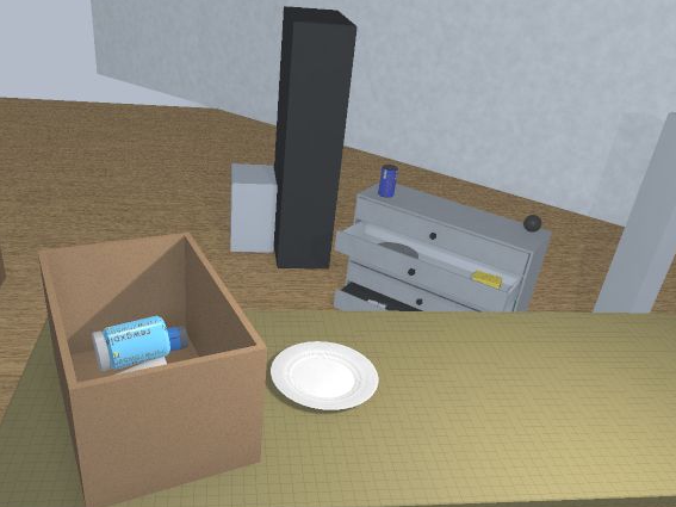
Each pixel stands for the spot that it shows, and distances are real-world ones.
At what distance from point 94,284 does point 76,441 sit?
0.378 m

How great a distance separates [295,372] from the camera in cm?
113.8

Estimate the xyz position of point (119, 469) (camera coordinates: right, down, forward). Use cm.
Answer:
(-29.9, 29.6, 81.1)

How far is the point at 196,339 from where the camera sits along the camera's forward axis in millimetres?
1150

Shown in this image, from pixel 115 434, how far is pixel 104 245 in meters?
0.385

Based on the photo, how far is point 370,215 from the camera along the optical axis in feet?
8.385

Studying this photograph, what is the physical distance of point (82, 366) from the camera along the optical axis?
108.4cm

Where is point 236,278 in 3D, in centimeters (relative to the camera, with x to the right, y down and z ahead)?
(-47.6, 11.9, 285.2)

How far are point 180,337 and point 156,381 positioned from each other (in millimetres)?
369

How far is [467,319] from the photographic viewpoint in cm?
138.4

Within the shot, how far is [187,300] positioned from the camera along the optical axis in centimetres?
116.4

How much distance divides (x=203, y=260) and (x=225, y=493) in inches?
15.02

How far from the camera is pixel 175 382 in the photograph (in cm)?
79.0

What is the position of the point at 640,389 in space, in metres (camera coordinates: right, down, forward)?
(0.590, 0.267, 1.223)

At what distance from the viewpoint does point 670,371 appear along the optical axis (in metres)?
1.290

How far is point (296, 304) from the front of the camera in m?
2.706
